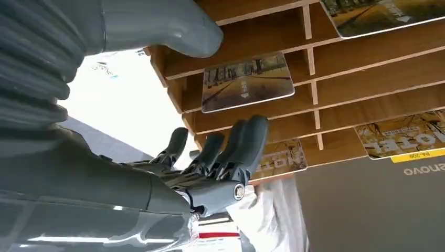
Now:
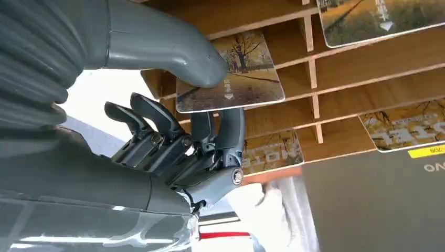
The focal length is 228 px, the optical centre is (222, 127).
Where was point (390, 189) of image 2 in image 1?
[380, 191]
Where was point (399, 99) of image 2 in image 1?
[388, 114]
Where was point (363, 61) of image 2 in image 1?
[358, 81]
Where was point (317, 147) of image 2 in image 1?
[318, 153]
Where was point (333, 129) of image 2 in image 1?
[332, 138]
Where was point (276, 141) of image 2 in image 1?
[283, 149]
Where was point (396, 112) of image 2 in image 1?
[386, 124]
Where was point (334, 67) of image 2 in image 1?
[333, 86]
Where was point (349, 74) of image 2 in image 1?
[347, 92]
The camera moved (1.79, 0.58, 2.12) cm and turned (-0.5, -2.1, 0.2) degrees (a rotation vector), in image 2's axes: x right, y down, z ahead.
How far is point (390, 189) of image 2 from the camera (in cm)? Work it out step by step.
Match in image 1: (380, 191)
Lens distortion: small
Without the rotation = (380, 191) rotated by (0.5, 2.1, -0.2) degrees = (393, 190)
Disparity in x = 393 - 390 = 3 px, too small to triangulate
Depth by eye: about 28.5 cm
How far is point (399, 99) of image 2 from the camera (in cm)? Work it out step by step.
Match in image 1: (388, 114)
Lens distortion: small
Without the rotation = (388, 114) rotated by (0.5, 2.1, -0.2) degrees = (401, 111)
Disparity in y = 111 - 99 = 12 px
Pixels from centre = 111 - 127 = -16 px
Depth = (focal length * move down - pixels from centre * move ahead) / disparity = (228 * 0.58 - (-16) * 2.12) / 12 = (132.24 - (-33.92)) / 12 = 166.16 / 12 = 13.8 cm
